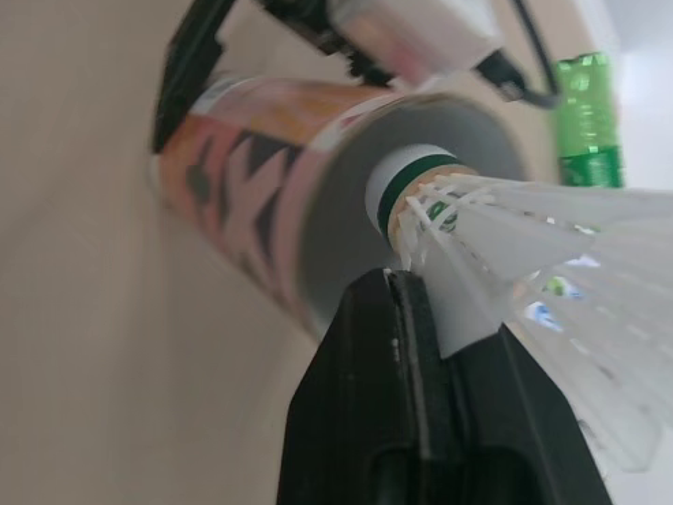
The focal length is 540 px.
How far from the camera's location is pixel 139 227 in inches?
8.79

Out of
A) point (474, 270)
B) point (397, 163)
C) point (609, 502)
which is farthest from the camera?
point (397, 163)

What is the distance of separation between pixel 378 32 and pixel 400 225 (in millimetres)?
69

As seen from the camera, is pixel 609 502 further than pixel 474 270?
No

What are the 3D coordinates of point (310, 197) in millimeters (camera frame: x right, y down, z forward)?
(-5, -12, 112)

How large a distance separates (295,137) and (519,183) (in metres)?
0.059

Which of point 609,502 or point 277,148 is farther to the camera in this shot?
point 277,148

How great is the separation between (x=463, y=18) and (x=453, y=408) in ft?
0.378

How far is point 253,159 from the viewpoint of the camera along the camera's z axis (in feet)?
0.461

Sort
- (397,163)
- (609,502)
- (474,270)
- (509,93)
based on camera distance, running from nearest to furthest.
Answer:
(609,502) < (474,270) < (397,163) < (509,93)

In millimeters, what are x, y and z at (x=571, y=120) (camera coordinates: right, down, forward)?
(254, -143, 561)

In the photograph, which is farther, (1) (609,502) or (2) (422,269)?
(2) (422,269)

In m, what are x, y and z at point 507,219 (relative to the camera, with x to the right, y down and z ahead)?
(0.026, -0.005, 0.081)

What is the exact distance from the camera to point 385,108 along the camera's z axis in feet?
0.365

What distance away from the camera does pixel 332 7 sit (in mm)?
149

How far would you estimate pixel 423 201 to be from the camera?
0.097 m

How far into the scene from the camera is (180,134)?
0.197 meters

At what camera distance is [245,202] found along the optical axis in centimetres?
13.9

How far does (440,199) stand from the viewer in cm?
9.3

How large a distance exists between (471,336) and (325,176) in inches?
2.16

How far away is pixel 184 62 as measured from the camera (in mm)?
194
